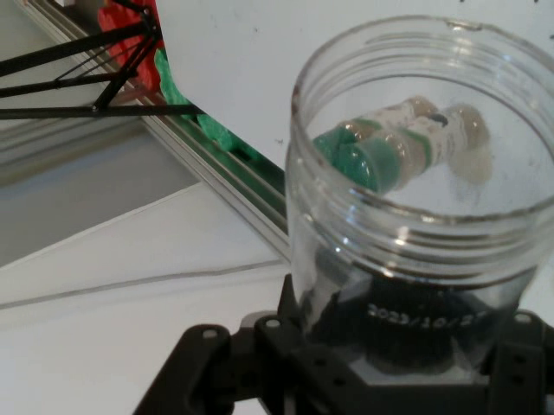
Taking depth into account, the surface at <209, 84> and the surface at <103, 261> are 12.5 in apart.
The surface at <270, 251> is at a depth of 31.3 in.
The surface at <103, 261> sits 31.5 in from the camera.
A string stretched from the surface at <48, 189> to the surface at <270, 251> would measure 17.6 in.
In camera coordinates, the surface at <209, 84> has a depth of 27.4 in.
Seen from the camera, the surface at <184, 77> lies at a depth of 29.8 in.
